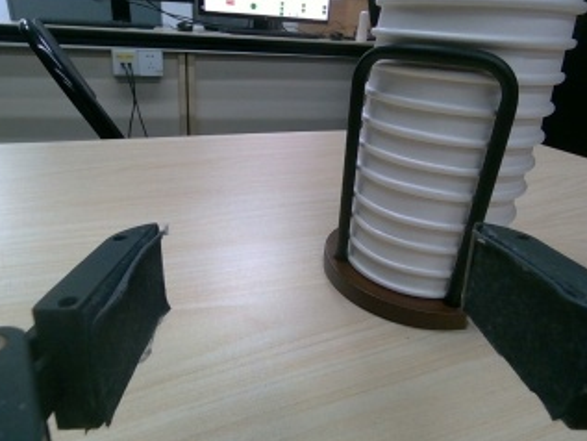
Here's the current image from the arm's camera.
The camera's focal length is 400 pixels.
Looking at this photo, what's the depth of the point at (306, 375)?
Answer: About 0.171 metres.
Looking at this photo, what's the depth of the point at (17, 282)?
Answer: About 0.209 metres.
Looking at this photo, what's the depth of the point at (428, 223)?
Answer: About 0.190 metres.
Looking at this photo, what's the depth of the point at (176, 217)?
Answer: About 0.294 metres.
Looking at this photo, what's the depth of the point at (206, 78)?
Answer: About 1.536 metres.
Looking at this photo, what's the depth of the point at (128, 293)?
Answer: About 0.076 metres.
